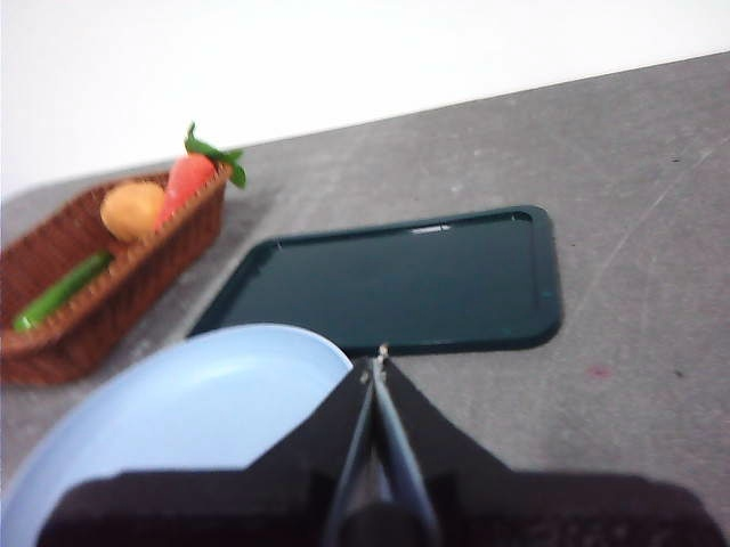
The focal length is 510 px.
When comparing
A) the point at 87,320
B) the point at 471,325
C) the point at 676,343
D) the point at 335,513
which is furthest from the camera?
the point at 87,320

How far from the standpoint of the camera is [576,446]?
0.788ft

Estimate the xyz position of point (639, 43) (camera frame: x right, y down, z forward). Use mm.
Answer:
(327, -282, 638)

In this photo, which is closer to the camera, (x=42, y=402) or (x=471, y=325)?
(x=471, y=325)

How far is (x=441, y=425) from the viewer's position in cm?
9.4

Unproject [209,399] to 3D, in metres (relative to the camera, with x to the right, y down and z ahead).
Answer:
(-0.103, 0.080, 0.324)

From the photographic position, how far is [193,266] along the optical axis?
0.507m

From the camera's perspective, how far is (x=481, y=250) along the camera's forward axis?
39.3 centimetres

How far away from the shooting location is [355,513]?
82 millimetres

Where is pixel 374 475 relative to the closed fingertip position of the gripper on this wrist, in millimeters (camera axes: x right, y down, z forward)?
(-1, 15, -10)

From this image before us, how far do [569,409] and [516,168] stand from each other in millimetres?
304

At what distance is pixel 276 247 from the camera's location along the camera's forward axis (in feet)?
1.604

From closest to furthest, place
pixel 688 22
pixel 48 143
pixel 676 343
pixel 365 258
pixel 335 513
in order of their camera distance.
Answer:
pixel 335 513 < pixel 676 343 < pixel 365 258 < pixel 688 22 < pixel 48 143

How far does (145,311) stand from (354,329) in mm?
205

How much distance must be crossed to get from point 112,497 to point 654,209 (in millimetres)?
410

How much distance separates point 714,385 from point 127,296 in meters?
0.396

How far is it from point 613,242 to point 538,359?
0.414 feet

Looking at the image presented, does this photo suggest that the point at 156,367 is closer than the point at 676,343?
No

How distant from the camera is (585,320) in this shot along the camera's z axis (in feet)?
1.006

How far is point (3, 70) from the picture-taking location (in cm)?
83.3

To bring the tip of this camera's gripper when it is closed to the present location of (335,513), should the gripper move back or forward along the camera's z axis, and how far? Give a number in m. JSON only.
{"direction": "back", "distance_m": 0.046}

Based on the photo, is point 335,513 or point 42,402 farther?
point 42,402

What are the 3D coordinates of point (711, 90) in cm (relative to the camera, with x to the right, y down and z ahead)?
(35.1, -18.9, 53.7)

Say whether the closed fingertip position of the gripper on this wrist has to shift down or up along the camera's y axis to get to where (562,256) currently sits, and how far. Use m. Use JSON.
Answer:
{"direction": "up", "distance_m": 0.040}

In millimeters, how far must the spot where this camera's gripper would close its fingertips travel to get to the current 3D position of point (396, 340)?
207

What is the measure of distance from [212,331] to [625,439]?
28.8 centimetres

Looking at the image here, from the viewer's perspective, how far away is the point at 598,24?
635 millimetres
